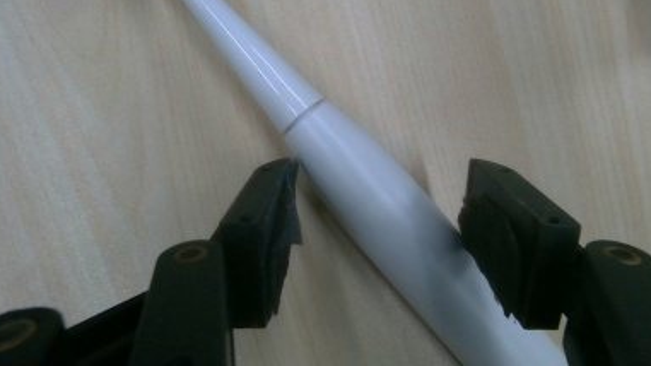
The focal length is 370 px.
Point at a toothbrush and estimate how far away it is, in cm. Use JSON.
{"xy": [395, 224], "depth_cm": 10.3}
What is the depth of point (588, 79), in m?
0.13
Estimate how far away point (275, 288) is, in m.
0.07
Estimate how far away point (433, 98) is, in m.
0.12
